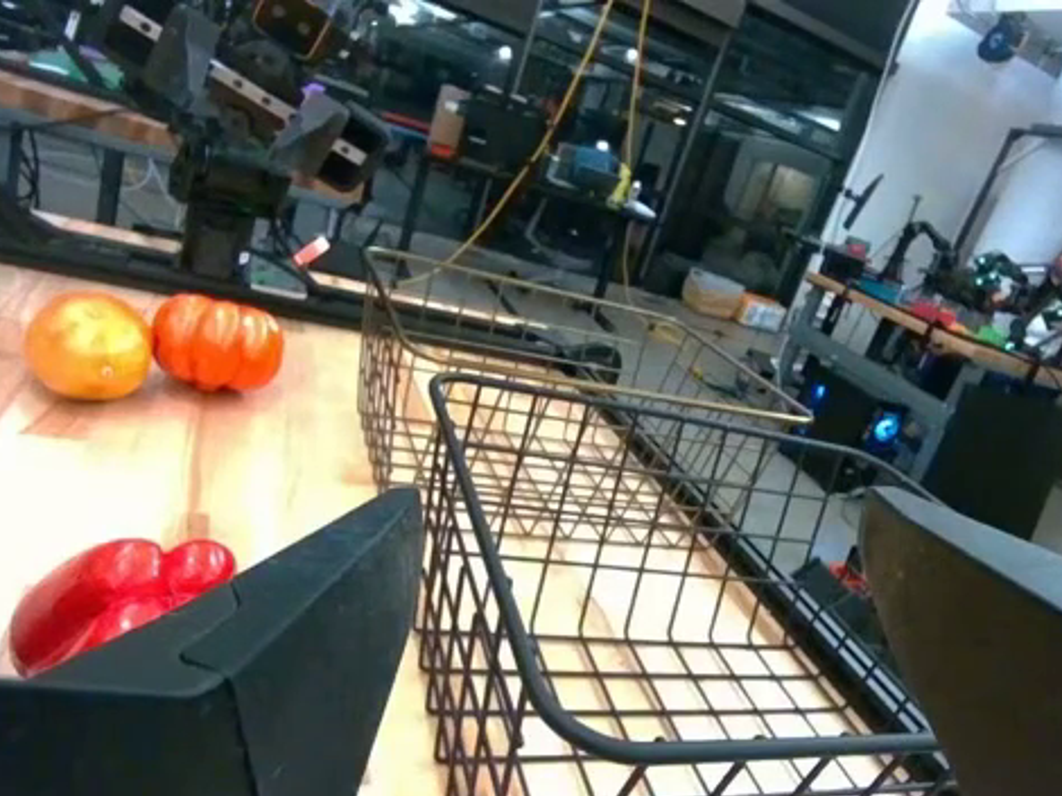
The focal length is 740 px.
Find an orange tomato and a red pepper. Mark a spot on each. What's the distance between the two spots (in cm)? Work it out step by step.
Orange tomato: at (89, 338), depth ≈ 42.9 cm
Red pepper: at (125, 580), depth ≈ 22.7 cm
Offset across the image ≈ 17.6 cm
Depth offset = 42.9 − 22.7 = 20.2 cm
Straight-line distance = √(offset across the image² + depth offset²) = √(17.6² + 20.2²) = 26.8 cm
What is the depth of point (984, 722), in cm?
8.0
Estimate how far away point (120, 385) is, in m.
0.445
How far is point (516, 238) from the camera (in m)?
4.599
